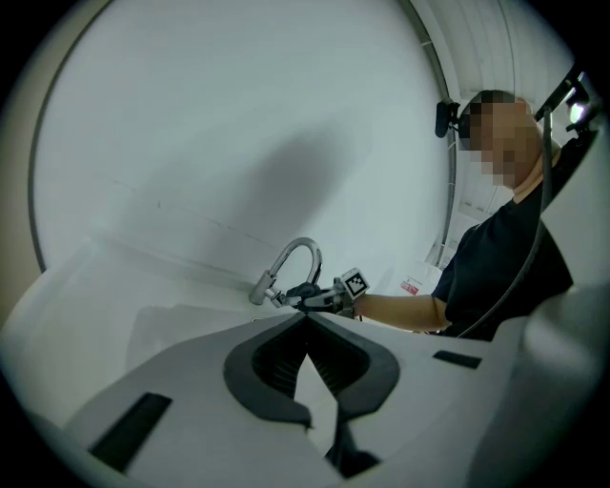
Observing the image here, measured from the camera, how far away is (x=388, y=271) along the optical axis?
1.143 meters

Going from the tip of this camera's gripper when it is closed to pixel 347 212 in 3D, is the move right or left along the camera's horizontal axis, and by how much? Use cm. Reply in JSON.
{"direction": "right", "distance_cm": 15.5}

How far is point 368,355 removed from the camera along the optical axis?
0.171ft

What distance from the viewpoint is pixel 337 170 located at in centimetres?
43.2

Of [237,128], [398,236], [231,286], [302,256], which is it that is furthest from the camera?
[398,236]

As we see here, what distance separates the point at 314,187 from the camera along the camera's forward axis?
414mm

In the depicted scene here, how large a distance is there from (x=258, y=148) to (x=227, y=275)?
35.0 centimetres

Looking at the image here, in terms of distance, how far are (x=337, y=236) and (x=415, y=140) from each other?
2.565 ft

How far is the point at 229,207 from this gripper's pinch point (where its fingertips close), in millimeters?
317

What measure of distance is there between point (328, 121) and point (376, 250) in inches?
28.26

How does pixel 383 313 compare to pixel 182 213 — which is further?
pixel 383 313

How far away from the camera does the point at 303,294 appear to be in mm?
396

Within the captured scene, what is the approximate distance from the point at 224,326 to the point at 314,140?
545 millimetres

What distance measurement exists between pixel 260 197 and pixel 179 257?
0.854 ft

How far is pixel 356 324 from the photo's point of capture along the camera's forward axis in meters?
0.083

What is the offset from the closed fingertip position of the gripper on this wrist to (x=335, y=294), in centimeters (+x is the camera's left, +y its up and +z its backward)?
(-7.5, -9.1, -27.6)

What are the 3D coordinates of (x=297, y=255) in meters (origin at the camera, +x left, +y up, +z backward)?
(0.026, -0.045, -0.494)

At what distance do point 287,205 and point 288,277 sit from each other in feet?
0.858

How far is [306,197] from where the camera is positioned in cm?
41.7

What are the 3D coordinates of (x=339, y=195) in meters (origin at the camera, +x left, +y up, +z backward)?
(-0.120, 0.166, -0.482)

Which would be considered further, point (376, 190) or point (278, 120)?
point (376, 190)

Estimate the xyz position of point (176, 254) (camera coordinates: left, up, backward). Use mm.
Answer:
(322, -30, -289)

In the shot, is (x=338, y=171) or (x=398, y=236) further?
(x=398, y=236)

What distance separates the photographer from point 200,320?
26.3cm

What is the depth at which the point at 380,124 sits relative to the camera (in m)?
0.441

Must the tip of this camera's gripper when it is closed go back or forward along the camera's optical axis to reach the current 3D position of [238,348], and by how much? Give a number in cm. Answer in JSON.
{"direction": "back", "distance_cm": 5.4}

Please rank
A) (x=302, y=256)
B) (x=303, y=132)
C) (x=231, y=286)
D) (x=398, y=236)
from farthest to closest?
(x=398, y=236), (x=302, y=256), (x=231, y=286), (x=303, y=132)
